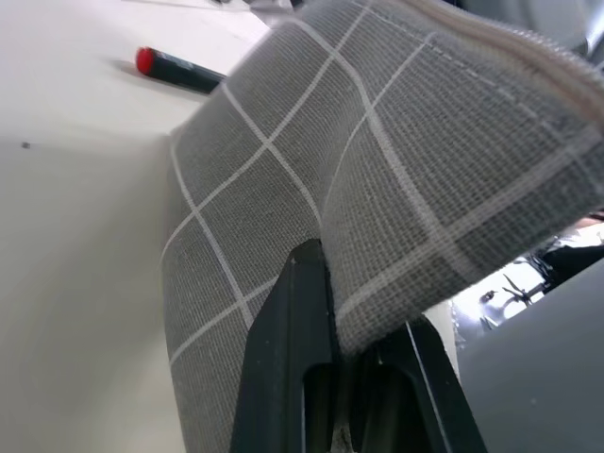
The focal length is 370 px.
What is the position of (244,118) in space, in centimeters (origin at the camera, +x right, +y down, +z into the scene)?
(-2.1, -4.0, 13.6)

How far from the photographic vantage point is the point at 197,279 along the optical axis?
119mm

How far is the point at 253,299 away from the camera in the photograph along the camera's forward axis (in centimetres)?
9.8

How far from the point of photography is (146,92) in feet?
0.903

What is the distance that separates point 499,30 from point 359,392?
7.2 cm

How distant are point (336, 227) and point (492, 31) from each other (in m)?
0.049

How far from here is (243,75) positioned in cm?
14.4

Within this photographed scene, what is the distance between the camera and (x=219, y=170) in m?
0.136

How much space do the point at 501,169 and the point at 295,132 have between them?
7.2 cm

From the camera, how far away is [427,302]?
2.32 inches

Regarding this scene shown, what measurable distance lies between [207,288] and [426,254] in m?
0.075

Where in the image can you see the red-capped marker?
(180, 68)

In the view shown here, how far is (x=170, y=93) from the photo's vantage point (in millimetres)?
291

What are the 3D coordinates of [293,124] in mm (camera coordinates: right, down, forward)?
(-3, -33, 120)

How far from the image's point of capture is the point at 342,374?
0.199ft

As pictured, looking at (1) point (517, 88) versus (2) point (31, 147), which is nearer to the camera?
(1) point (517, 88)

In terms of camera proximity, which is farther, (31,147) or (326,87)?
(31,147)

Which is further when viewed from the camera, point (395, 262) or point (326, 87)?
point (326, 87)
